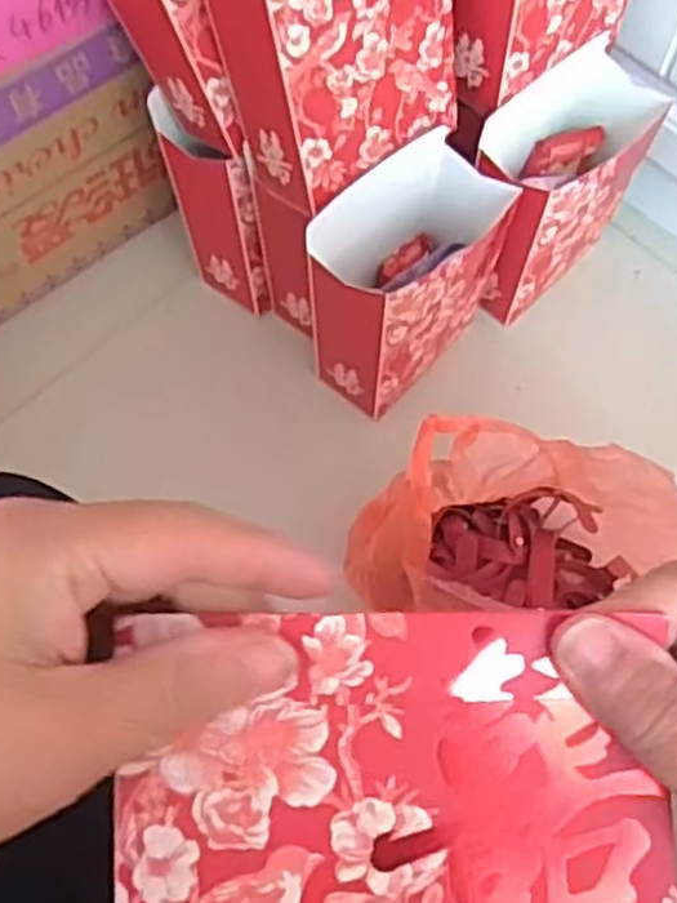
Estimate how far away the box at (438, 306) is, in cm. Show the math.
Edges: (509, 183), (322, 381)
Physical size ≈ 21.4 cm
Apparent size = √((509 − 322)² + (381 − 183)²) = 272 px
Focal length ≈ 950 px
Depth = focal length × physical size / apparent size = 950 × 21.4 / 272 = 74.7 cm
